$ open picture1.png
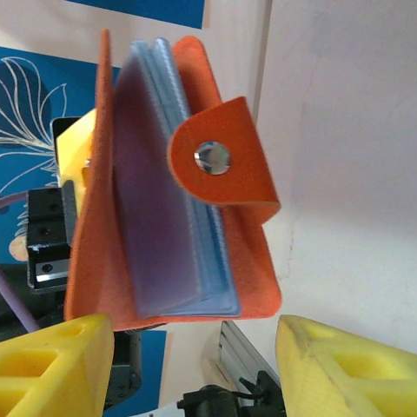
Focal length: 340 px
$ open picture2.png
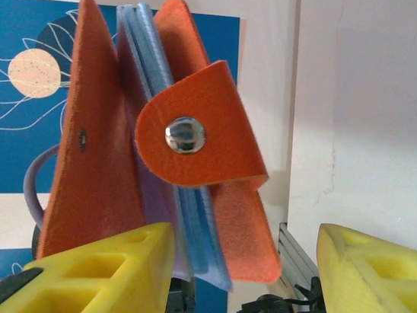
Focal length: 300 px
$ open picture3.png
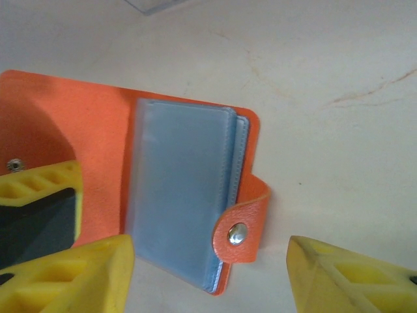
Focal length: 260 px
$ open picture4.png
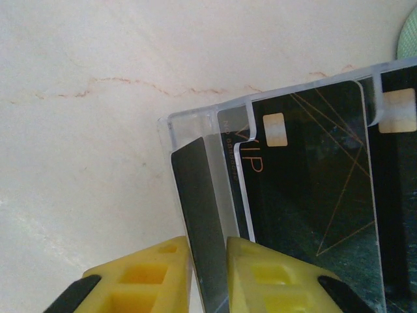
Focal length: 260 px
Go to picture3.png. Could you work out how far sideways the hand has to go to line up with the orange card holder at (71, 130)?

Left by 3.1 in.

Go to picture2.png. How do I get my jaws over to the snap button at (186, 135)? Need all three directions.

Left by 0.6 in / up by 1.4 in / back by 0.0 in.

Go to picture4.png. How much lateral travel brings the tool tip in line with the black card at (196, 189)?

Left by 0.2 in.

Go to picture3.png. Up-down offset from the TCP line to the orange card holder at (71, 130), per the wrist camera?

Up by 0.8 in.

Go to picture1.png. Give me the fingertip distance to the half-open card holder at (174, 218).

Roughly 1.4 in.

